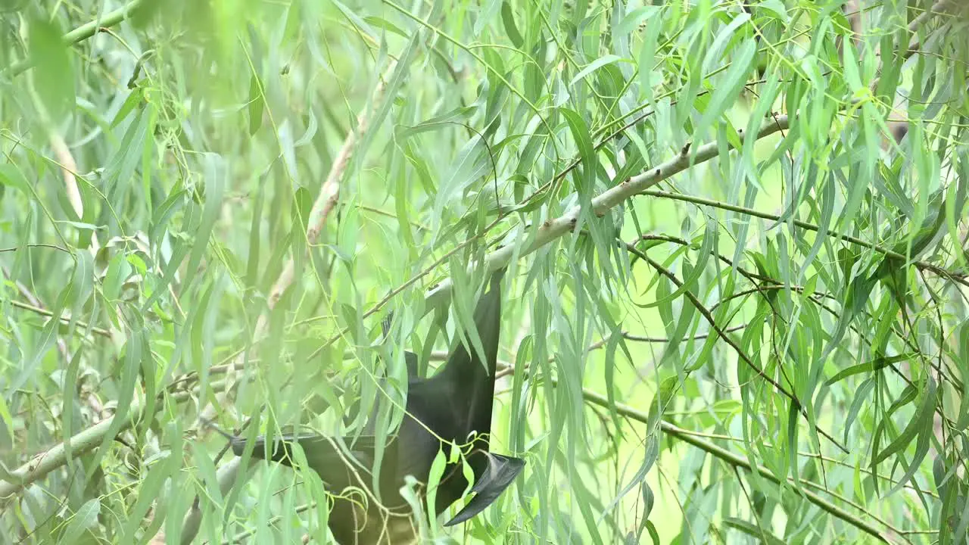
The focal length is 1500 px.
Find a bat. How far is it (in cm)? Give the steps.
Position in the image: (412, 444)
Opposite edges: (328, 520), (497, 357)
Span in pixels = √((497 - 328)² + (520 - 357)²) = 235 px
True span ≈ 19.0 cm
Depth = focal length · true span / span in pixels = 1500 · 19.0 / 235 = 121.3 cm
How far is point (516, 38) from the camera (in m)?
1.124
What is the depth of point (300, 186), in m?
0.940
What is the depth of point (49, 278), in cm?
153.8
